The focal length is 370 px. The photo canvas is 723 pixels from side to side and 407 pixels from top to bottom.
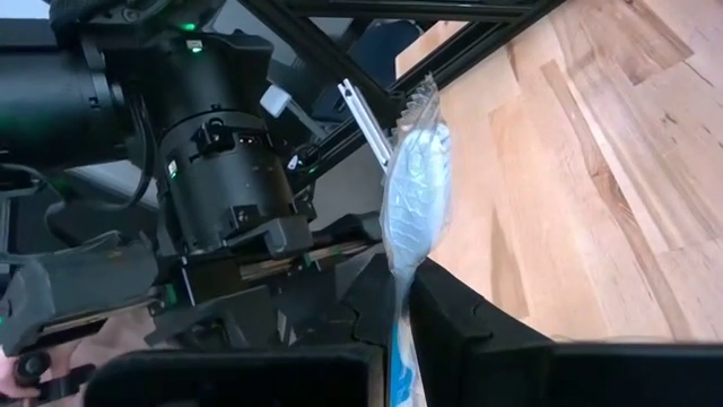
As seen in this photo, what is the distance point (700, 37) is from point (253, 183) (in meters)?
0.370

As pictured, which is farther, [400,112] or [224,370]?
[400,112]

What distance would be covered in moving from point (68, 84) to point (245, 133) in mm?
75

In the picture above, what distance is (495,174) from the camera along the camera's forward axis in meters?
0.386

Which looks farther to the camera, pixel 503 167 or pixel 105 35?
pixel 503 167

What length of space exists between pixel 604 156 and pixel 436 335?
0.307m

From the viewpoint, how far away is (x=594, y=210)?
292mm

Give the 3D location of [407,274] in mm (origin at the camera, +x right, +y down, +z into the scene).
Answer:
(9, 17, 91)

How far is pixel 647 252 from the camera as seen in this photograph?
0.252 meters

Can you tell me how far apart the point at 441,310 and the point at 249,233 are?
11.5 cm

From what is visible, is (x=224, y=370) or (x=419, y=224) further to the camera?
(x=419, y=224)

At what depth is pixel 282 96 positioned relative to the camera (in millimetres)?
1410

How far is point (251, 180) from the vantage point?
6.66 inches

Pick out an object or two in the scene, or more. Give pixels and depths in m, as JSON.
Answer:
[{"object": "wrapped toothbrush", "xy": [417, 193], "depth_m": 0.090}]

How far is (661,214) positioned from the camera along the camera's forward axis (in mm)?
257

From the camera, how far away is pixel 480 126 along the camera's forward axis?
43.8 cm

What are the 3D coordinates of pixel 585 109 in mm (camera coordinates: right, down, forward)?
(204, -90, 343)

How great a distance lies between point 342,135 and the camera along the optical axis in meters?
0.669
